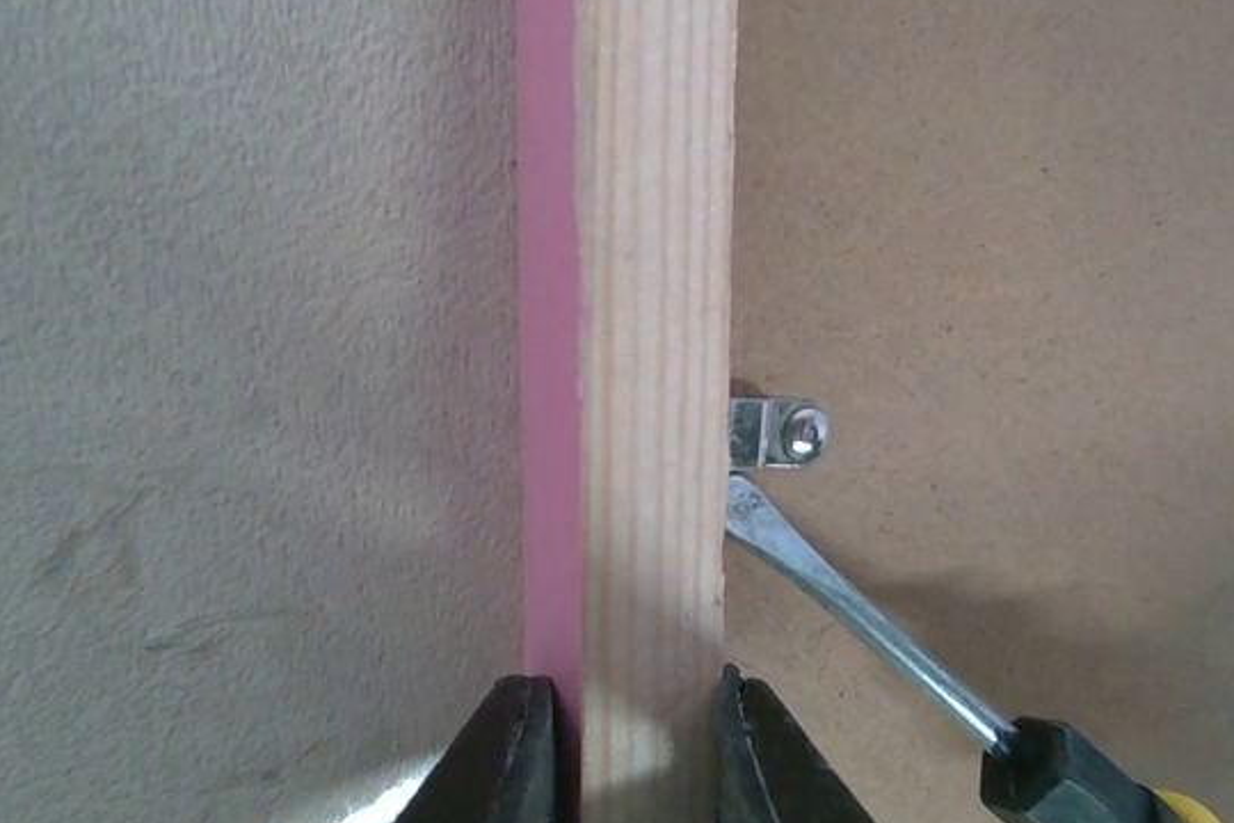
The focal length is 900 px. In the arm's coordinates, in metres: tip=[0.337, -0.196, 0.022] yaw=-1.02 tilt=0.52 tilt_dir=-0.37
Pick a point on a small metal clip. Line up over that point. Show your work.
Small metal clip: at (780, 433)
Spot straight below the gripper: (593, 685)
Offset right in the image ≈ 0.021 m
Offset up in the image ≈ 0.030 m
Image right, in the arm's axes = (cos(yaw), sin(yaw)) = (cos(-1.02), sin(-1.02)) = (0.523, -0.852)
Image up, in the arm's axes = (-sin(yaw), cos(yaw)) = (0.852, 0.523)
Move = offset right * image right + offset up * image up = 0.021 * (0.523, -0.852) + 0.030 * (0.852, 0.523) = (0.037, -0.002) m
Target = tip + move = (0.337, -0.196) + (0.037, -0.002) = (0.374, -0.198) m
Distance to move = sqrt(0.037^2 + (-0.002)^2) = 0.037 m
Lined up to begin with (within 0.02 m)? 0.037 >= 0.02, so no
